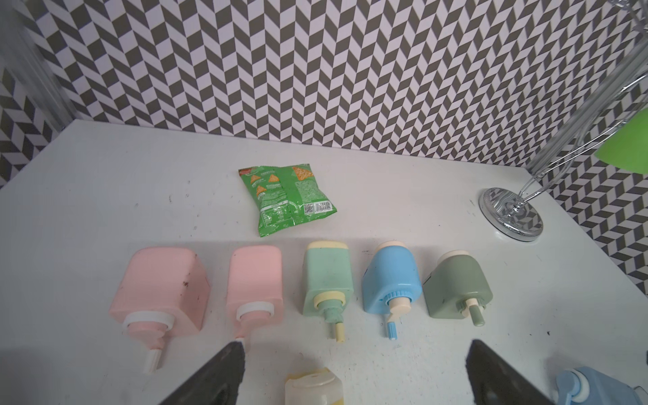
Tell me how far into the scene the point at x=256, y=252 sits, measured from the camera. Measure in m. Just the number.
0.252

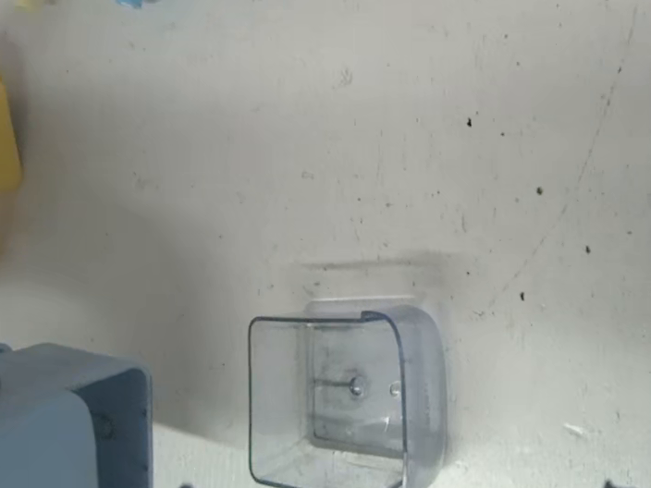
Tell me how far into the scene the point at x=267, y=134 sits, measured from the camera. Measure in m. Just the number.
0.236

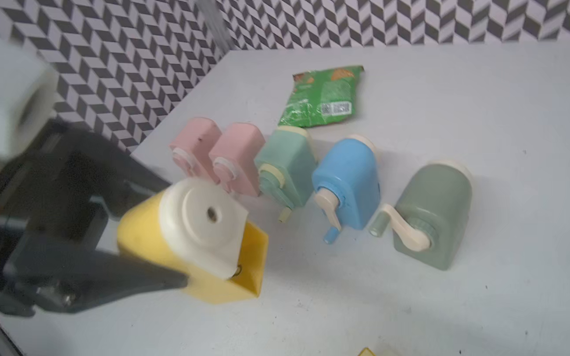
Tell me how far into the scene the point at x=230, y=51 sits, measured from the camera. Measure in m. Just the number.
0.807

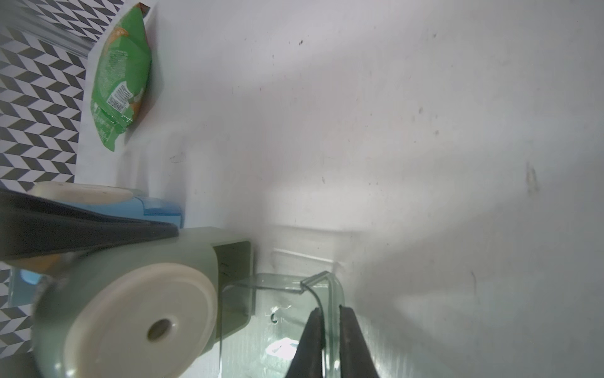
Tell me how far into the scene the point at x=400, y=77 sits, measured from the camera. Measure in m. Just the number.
0.099

